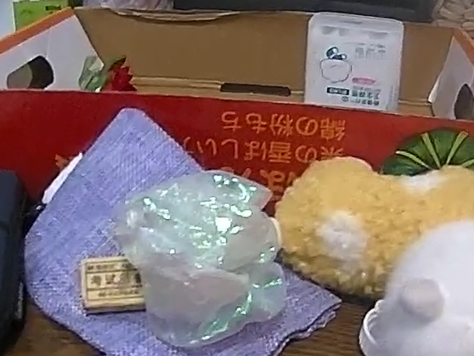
**Question:** Claim one: the purple pouch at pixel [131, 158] sits left of the yellow plush toy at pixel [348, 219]. Claim two: the purple pouch sits right of the yellow plush toy. Which claim is true, the first claim or the second claim?
1: the first claim
2: the second claim
**Answer:** 1

**Question:** Suppose the purple pouch moved straight down the image without any sideways drift. Would it end up in the right half of the frame?
1: no
2: yes
**Answer:** 1

